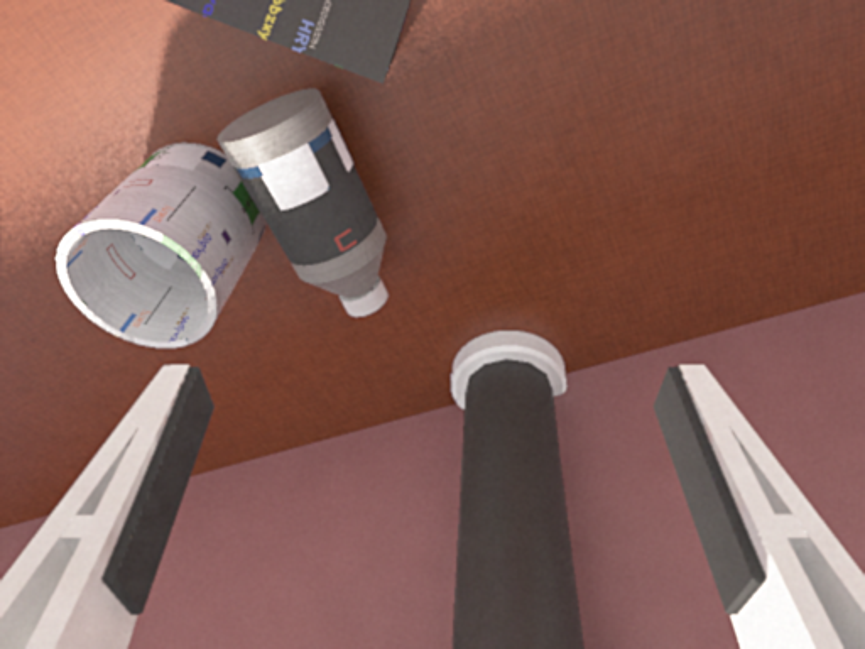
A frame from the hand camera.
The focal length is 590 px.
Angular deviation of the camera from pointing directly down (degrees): 40°
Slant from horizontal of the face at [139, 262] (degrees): 90°
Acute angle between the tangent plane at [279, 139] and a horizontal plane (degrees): 24°
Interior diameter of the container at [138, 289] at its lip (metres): 0.078 m
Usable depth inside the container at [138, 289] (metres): 0.094 m
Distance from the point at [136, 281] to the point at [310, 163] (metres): 0.149 m
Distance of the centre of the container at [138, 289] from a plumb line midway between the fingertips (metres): 0.216 m
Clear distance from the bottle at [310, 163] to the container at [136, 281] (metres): 0.014 m
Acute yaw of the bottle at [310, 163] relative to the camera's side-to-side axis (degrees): 70°
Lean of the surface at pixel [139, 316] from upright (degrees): 0°
